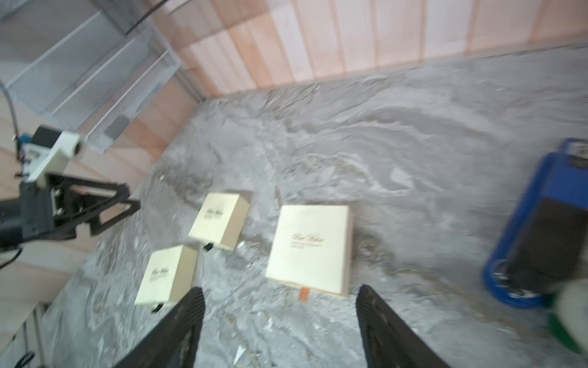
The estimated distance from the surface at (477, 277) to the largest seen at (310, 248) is 16.0 centimeters.
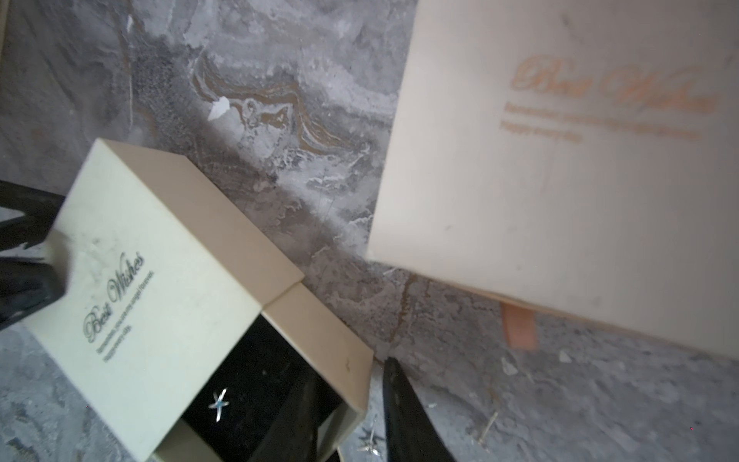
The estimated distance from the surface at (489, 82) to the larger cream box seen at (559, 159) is 2.4 centimeters.
